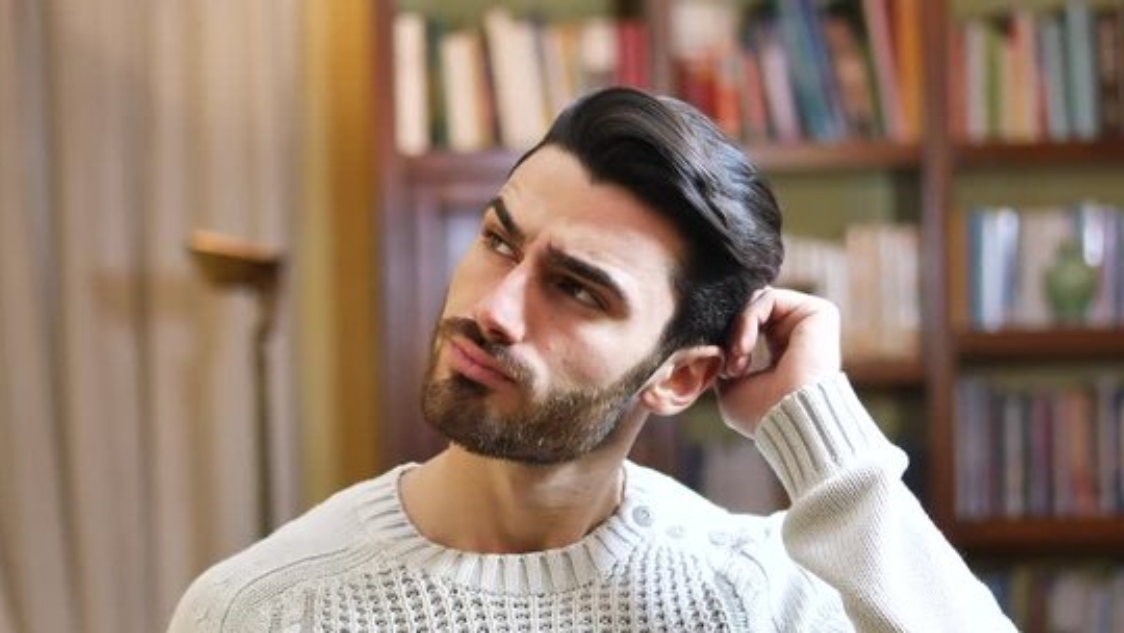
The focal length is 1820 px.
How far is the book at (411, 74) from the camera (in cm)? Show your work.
Edge pixels: (407, 12), (413, 155)
Actual size ≈ 26.2 cm
Size in the image = √((413 − 407)² + (155 − 12)²) = 143 px
Depth = focal length × actual size ÷ size in the image = 1820 × 26.2 ÷ 143 = 333.5 cm
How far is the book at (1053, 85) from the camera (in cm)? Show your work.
Edge pixels: (1048, 15), (1059, 139)
Actual size ≈ 23.6 cm
Size in the image = √((1059 − 1048)² + (139 − 15)²) = 124 px
Depth = focal length × actual size ÷ size in the image = 1820 × 23.6 ÷ 124 = 346.4 cm
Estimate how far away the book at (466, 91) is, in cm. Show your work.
Edge pixels: (461, 31), (471, 151)
Actual size ≈ 22.4 cm
Size in the image = √((471 − 461)² + (151 − 31)²) = 120 px
Depth = focal length × actual size ÷ size in the image = 1820 × 22.4 ÷ 120 = 339.7 cm
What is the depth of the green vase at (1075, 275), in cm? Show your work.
Edge pixels: (1081, 246), (1054, 319)
Actual size ≈ 14.8 cm
Size in the image = √((1081 − 1054)² + (319 − 246)²) = 78 px
Depth = focal length × actual size ÷ size in the image = 1820 × 14.8 ÷ 78 = 345.3 cm
